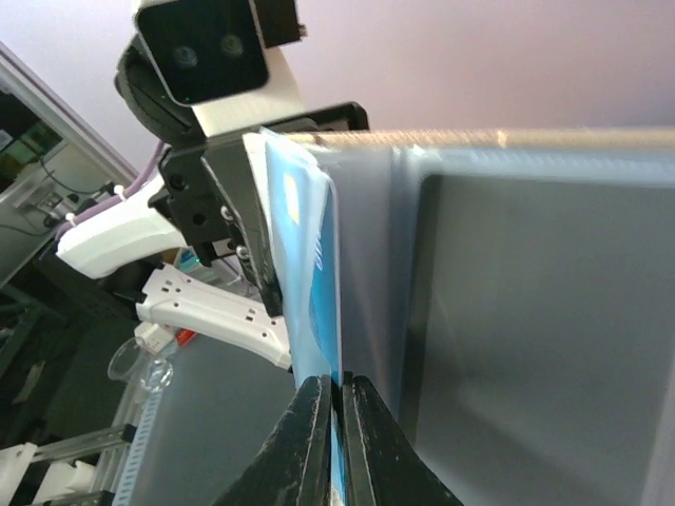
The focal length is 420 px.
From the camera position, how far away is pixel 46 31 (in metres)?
0.566

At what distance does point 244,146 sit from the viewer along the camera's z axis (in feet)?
0.557

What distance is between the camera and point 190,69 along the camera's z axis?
160 mm

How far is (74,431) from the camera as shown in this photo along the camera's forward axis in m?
2.280

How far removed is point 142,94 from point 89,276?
0.289 metres

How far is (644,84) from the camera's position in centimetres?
61.0

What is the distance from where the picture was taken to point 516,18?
1.812ft

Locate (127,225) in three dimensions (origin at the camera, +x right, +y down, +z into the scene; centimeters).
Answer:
(-18.4, -2.2, 36.7)

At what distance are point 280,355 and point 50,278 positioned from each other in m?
0.257

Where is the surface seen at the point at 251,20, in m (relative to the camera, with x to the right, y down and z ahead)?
(-0.031, -0.086, 0.154)

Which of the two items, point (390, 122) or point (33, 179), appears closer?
point (390, 122)

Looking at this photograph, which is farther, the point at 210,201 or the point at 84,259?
the point at 84,259

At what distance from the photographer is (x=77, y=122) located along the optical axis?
2.121 ft

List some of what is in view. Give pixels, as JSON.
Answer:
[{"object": "blue card", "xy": [305, 274]}]

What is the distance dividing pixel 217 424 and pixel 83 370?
247.1 centimetres

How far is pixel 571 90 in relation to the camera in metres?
0.618

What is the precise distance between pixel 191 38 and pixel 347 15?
0.470 meters

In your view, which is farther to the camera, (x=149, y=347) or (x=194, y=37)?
(x=149, y=347)
